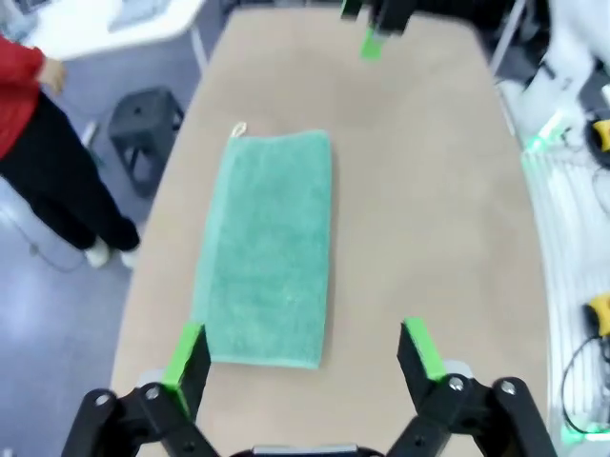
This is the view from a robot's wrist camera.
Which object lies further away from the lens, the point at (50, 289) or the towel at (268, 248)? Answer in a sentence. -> Of the point at (50, 289) and the towel at (268, 248), the one sitting further away is the point at (50, 289).
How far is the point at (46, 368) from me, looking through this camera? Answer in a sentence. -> Along the camera's viewing axis, the point at (46, 368) is 1232 mm out.
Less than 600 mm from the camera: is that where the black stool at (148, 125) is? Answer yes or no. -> No
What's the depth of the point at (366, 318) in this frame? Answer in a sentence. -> The point at (366, 318) has a depth from the camera of 421 mm.
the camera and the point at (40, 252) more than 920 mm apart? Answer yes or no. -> Yes
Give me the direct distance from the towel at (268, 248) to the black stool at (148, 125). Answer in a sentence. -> The vector from the towel at (268, 248) to the black stool at (148, 125) has a length of 1043 mm.
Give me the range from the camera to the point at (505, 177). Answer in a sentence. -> The z-distance from the camera to the point at (505, 177) is 501 mm.
